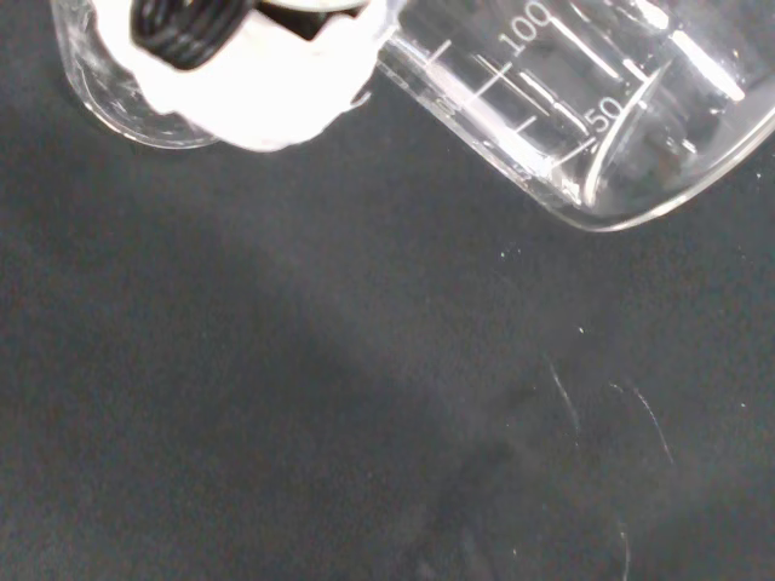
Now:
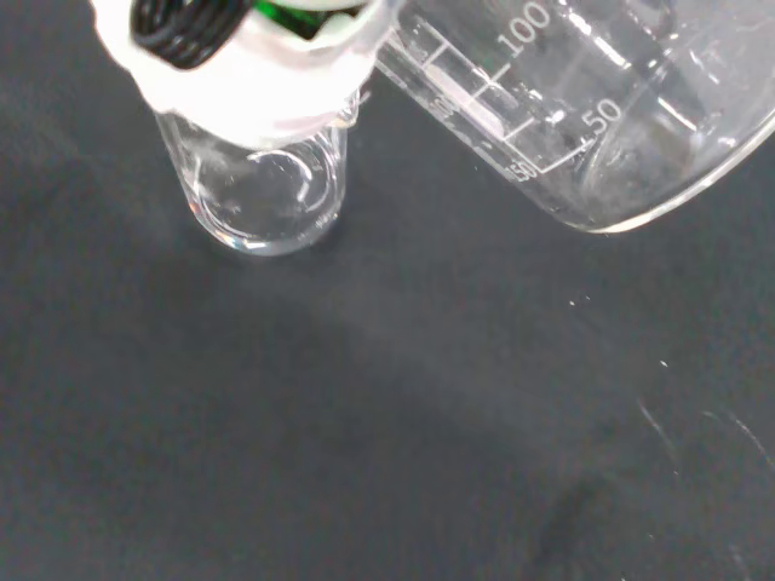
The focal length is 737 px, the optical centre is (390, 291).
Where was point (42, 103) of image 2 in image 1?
out of view
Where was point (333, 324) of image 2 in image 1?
[237, 246]
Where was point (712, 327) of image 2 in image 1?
[631, 296]
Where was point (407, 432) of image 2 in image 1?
[311, 381]
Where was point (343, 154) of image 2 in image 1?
hidden
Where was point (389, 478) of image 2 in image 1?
[285, 431]
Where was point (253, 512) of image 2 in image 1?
[121, 461]
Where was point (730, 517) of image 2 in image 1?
[619, 491]
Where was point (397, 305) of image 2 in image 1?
[315, 232]
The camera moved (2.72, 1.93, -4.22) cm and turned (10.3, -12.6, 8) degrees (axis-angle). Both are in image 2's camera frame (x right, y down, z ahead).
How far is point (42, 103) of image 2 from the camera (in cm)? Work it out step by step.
Match in image 1: out of view, so can't triangulate
Estimated depth ≈ 31.2 cm
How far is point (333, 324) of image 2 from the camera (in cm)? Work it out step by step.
Match in image 1: (237, 246)
Lens distortion: small
Without the rotation = (237, 246) rotated by (-10.3, 12.6, -8) degrees = (405, 389)
Parallax in x = 405 − 333 = 72 px
Pixels from centre = 405 − 390 = 15 px
Depth = (focal length × move right − pixels from centre × move ahead) / parallax = (737 × 2.72 − 15 × (-4.22)) / 72 = (2004.64 − (-63.3)) / 72 = 2067.94 / 72 = 28.7 cm
